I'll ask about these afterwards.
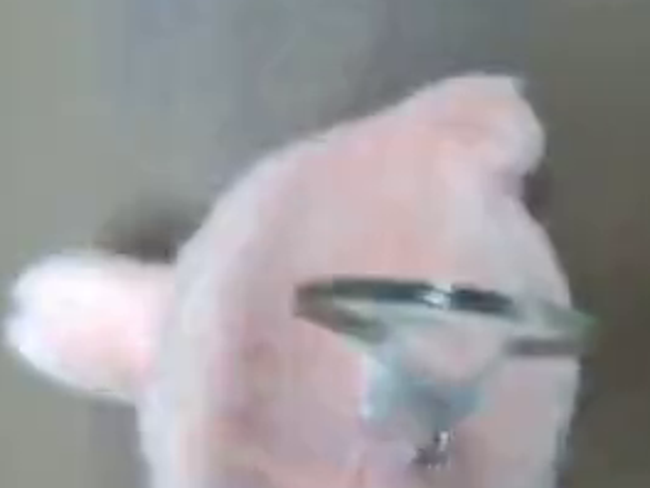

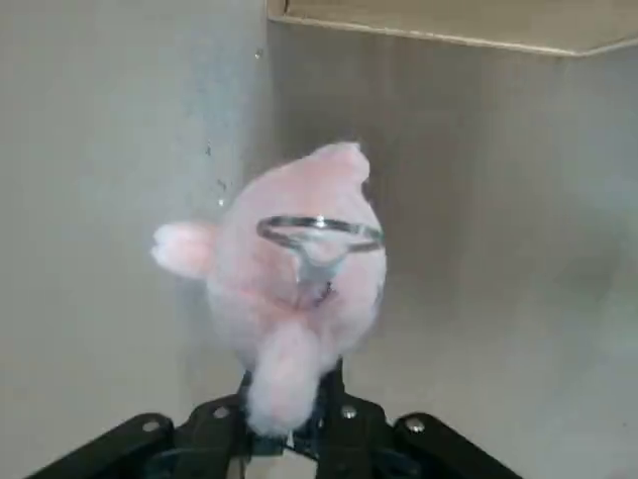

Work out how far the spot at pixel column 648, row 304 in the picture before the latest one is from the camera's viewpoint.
around 19.9 cm
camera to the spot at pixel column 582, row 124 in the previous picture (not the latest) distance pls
around 19.6 cm
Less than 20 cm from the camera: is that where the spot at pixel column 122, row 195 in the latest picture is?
no
